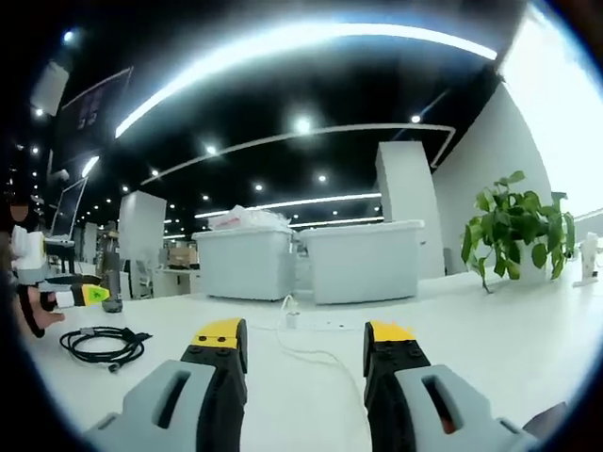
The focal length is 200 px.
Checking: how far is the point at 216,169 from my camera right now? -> 3.94 meters
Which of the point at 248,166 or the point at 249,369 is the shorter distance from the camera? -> The point at 249,369
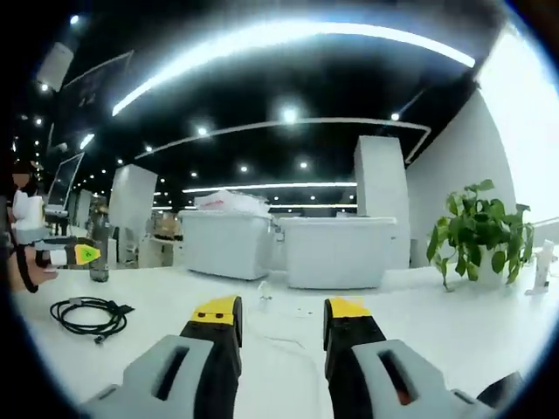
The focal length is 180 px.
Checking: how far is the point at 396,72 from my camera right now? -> 1.57 meters
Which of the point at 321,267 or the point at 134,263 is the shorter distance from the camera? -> The point at 321,267
